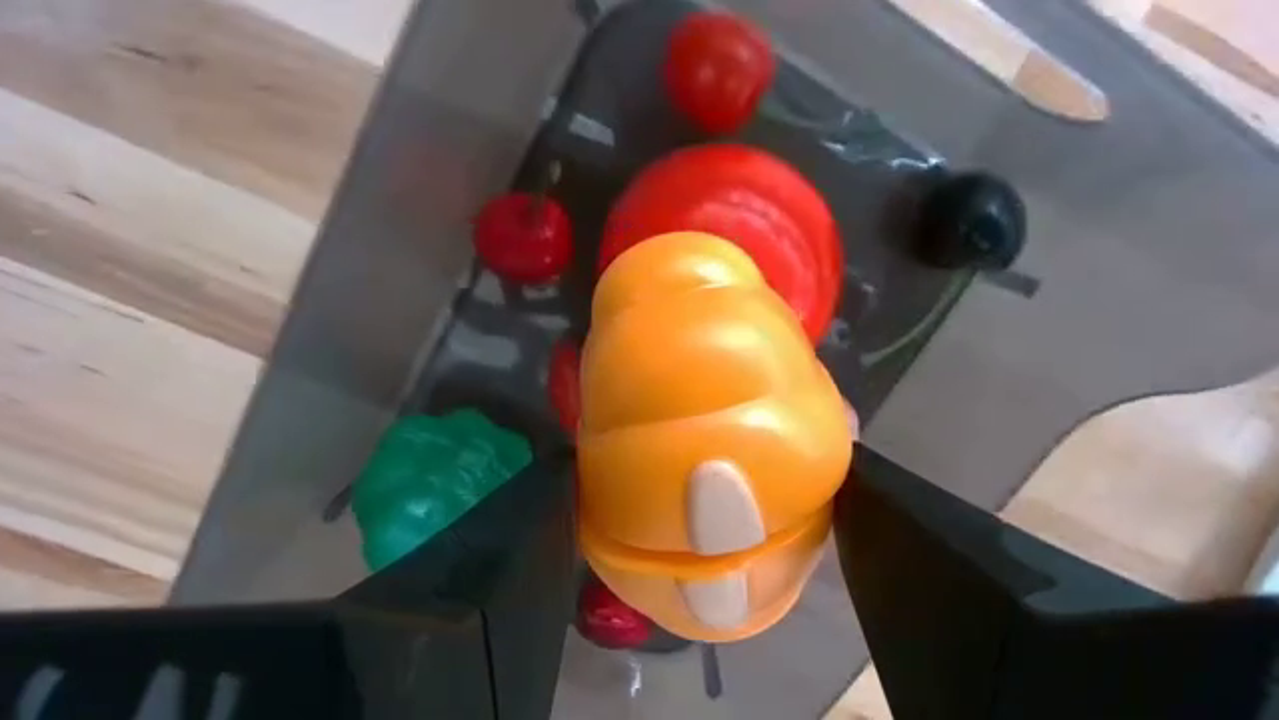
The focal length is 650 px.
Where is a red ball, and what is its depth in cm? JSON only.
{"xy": [750, 201], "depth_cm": 12.6}
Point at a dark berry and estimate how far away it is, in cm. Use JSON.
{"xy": [976, 217], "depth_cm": 15.2}
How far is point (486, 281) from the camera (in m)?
0.177
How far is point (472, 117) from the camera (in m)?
0.164
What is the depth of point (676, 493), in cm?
8.9
